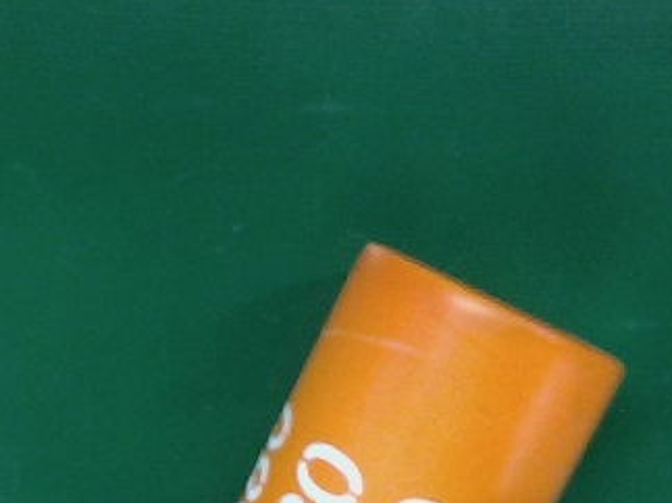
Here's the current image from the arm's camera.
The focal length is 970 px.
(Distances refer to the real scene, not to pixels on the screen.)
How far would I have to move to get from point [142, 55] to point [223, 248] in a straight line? around 36 mm
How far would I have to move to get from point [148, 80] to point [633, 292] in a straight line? around 94 mm
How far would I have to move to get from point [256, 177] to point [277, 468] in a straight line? around 54 mm
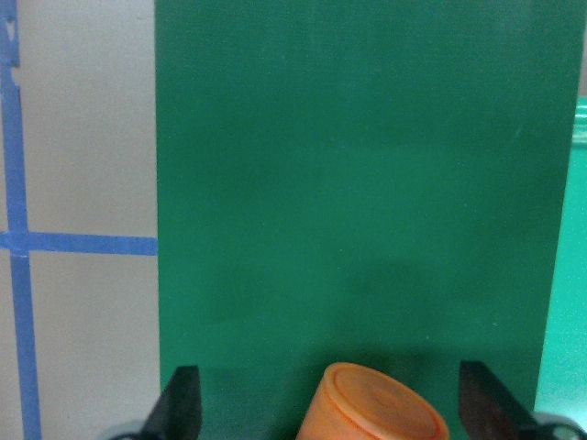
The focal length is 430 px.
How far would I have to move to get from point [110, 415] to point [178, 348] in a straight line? around 117 mm
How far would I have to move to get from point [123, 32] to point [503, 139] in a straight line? around 182 mm
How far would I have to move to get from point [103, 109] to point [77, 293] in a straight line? around 99 mm
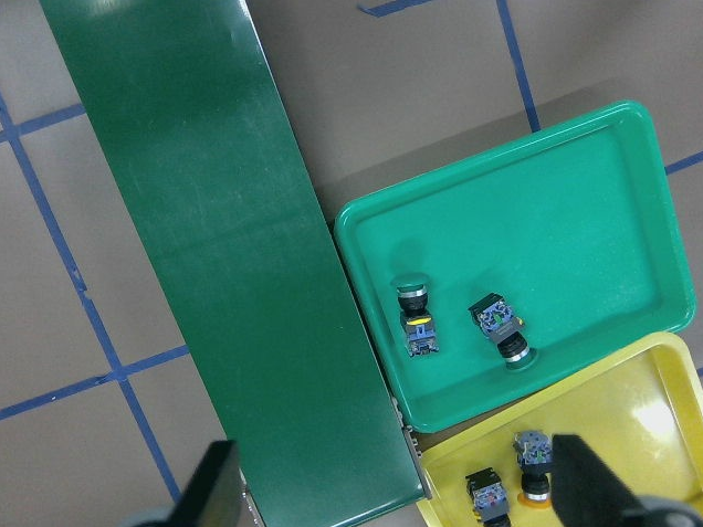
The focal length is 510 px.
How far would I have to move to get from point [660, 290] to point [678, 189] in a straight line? around 110 mm
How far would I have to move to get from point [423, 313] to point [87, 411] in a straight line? around 349 mm
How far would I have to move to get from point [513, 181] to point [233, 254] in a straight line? around 290 mm
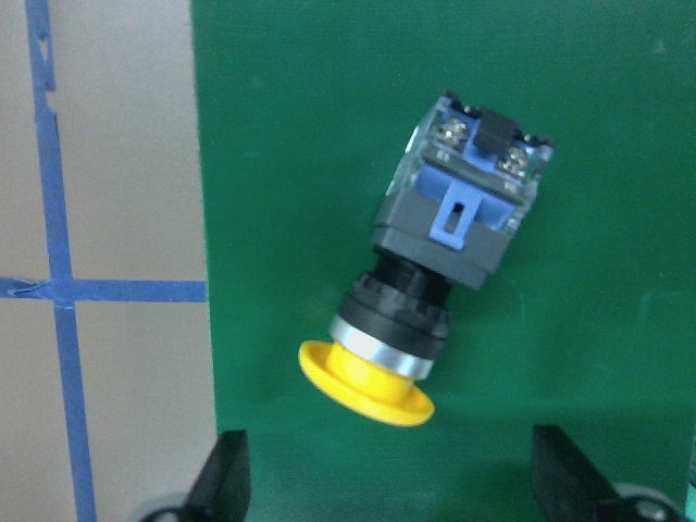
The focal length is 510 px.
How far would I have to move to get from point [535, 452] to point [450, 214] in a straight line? around 74 mm
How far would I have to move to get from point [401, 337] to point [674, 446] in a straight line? around 101 mm
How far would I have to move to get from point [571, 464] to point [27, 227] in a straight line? around 236 mm
